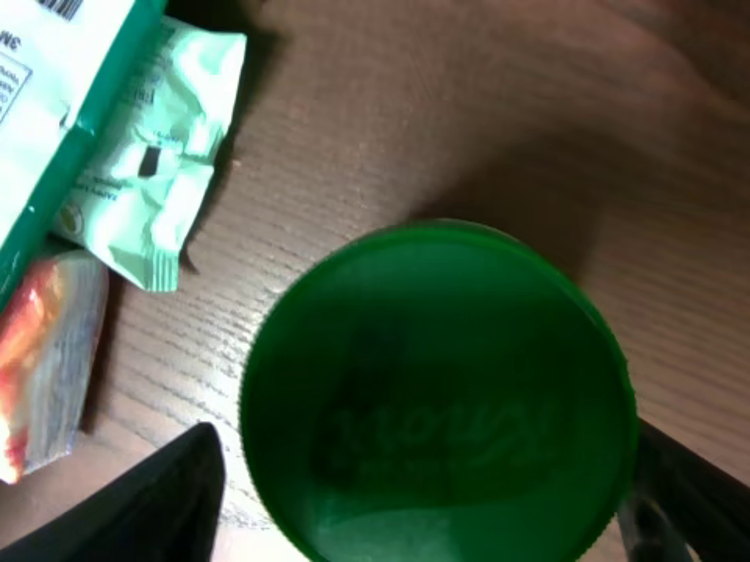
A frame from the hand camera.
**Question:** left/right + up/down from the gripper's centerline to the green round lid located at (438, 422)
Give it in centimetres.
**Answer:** 0.6 cm right, 1.7 cm up.

